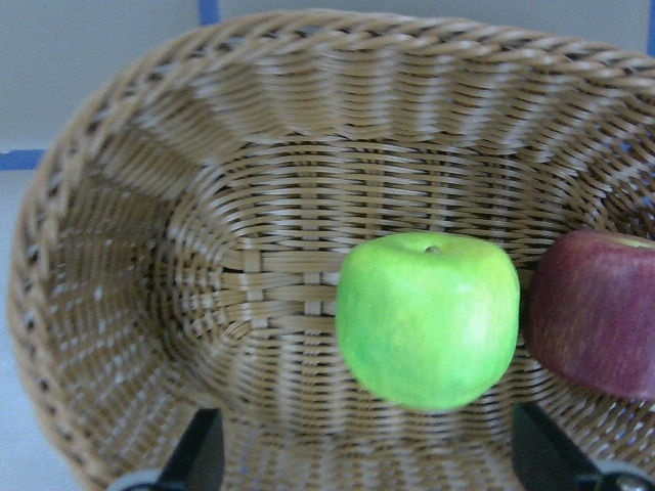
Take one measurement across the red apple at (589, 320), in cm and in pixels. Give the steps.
Physical size ≈ 7.2 cm
Edge pixels: (589, 229), (589, 386)
Size in pixels = 386 - 229 = 157 px
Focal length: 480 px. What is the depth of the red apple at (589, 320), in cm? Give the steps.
Depth = focal length * physical size / size in pixels = 480 * 7.2 / 157 = 22.0 cm
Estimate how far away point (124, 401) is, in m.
0.221
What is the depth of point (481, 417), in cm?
27.3
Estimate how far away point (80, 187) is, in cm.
18.4
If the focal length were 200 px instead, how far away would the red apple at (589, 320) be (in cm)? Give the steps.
Depth = focal length * physical size / size in pixels = 200 * 7.2 / 157 = 9.2 cm
